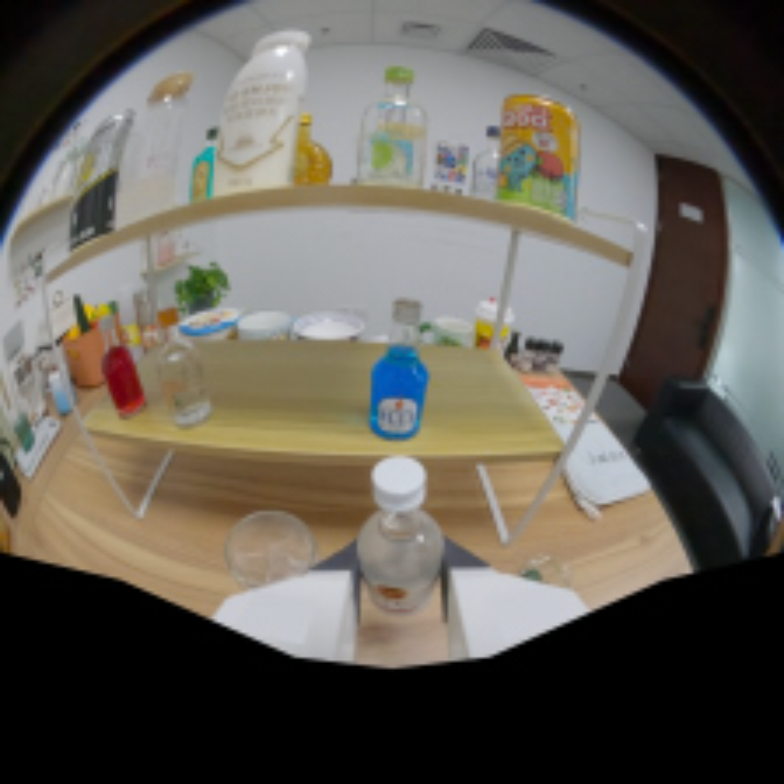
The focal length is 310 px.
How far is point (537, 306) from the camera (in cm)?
205.8
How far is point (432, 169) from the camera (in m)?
1.50
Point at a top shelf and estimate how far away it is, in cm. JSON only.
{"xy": [351, 197], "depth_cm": 12.1}
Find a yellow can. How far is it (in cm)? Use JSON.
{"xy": [533, 155], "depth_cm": 12.0}
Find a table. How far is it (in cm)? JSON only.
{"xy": [159, 526], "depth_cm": 27.2}
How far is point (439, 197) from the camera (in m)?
0.12
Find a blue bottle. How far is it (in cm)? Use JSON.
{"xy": [400, 393], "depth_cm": 20.2}
